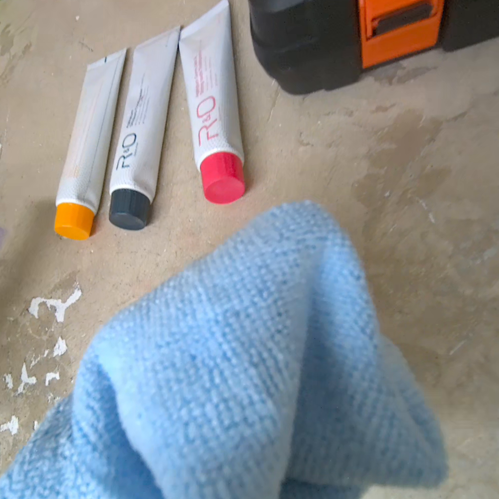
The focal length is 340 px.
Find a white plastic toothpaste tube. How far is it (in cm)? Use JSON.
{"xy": [207, 67], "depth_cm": 24.3}
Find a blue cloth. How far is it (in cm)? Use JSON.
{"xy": [197, 362], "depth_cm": 6.6}
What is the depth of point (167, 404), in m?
0.065
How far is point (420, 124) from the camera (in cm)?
19.3
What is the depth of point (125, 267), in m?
0.265
